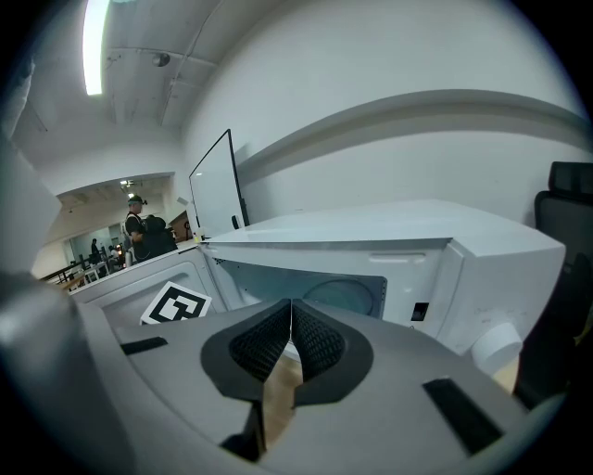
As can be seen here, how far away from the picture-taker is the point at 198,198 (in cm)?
147.7

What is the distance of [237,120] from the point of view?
969 millimetres

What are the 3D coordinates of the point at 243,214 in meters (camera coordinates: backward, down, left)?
(-1.002, -0.148, 0.395)

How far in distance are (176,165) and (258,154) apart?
7.359ft

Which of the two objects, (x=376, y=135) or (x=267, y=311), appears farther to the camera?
(x=376, y=135)

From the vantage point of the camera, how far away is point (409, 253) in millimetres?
84

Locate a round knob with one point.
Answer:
[497,346]

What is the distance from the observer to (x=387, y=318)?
105 millimetres

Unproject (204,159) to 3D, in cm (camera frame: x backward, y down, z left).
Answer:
(-117.6, -76.9, 93.5)

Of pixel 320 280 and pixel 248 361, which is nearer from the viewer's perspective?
pixel 248 361

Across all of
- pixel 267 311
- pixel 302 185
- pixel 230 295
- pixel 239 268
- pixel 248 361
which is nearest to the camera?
pixel 248 361

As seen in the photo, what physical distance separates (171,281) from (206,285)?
6.5cm

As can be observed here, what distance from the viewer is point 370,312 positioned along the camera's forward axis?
10.16 inches

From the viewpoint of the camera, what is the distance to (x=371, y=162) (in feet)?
2.236

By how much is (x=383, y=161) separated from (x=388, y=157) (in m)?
0.040

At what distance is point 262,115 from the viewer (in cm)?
82.3

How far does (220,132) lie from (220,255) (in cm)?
157.9

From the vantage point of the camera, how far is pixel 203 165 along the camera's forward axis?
1.217 metres
